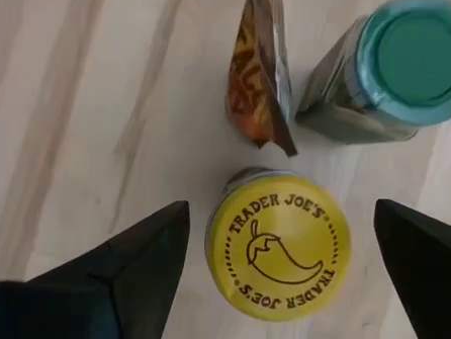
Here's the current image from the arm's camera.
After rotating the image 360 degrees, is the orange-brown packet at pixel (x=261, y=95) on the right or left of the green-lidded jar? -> left
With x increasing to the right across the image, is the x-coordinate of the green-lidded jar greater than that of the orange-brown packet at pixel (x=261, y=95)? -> yes
